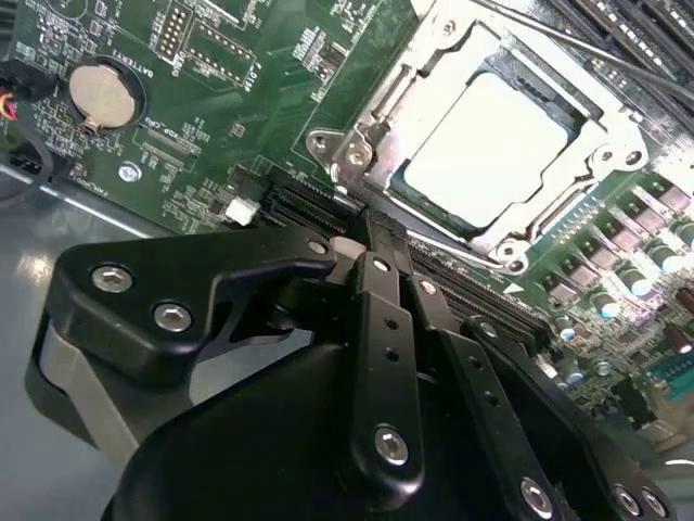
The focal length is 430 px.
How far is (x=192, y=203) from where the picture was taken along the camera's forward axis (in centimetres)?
16.4

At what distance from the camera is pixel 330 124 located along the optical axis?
146 mm

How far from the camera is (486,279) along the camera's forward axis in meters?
0.18

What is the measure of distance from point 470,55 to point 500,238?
0.07 m

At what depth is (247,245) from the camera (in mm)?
102

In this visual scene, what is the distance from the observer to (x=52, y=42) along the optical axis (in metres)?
0.13

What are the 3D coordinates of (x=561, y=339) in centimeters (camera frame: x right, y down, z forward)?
(9.8, 3.7, 19.3)

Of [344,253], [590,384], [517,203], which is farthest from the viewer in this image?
[590,384]

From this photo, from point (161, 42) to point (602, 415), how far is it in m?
0.27

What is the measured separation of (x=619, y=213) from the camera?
16.4 cm

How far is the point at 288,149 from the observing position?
0.15m

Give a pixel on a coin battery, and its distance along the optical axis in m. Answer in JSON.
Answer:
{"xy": [104, 94], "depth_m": 0.135}

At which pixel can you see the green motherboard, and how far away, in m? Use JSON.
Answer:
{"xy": [251, 98], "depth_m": 0.141}

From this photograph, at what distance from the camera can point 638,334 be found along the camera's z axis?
201mm

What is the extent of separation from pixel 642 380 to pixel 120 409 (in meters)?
0.24

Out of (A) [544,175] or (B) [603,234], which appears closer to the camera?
(A) [544,175]

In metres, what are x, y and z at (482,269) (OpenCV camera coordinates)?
(0.057, 0.005, 0.179)

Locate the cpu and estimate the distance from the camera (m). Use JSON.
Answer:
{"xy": [488, 147], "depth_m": 0.141}

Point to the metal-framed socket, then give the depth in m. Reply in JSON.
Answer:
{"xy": [369, 130], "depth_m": 0.142}

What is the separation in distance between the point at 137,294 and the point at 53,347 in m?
0.02
